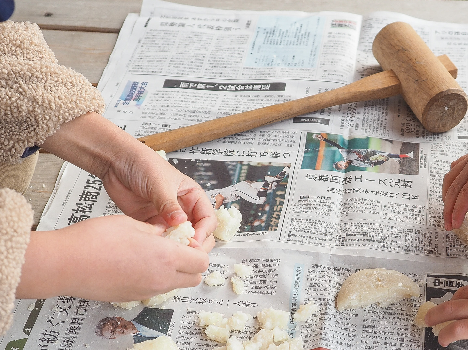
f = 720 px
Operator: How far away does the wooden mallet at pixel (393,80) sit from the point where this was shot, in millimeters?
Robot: 645 millimeters
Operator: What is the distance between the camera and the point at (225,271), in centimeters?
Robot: 52.4 centimeters
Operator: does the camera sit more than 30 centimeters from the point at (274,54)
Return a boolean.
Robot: true
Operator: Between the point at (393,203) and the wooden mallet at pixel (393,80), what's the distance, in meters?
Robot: 0.137 meters
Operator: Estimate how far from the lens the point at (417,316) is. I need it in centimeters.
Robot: 49.2 centimeters
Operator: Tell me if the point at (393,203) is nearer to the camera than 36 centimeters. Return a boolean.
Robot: false
